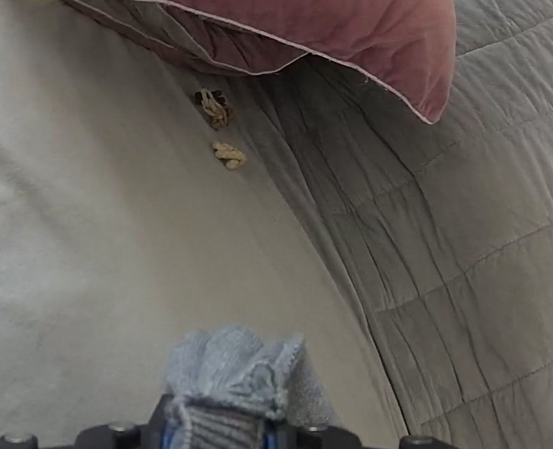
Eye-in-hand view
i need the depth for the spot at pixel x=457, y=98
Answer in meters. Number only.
0.61

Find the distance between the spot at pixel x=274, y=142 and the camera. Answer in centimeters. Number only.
64

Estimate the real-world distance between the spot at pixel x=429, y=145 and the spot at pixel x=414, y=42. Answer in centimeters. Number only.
22

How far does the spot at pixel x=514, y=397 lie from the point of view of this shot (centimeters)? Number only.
47

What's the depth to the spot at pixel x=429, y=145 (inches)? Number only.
23

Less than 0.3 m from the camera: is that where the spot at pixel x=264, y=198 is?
no

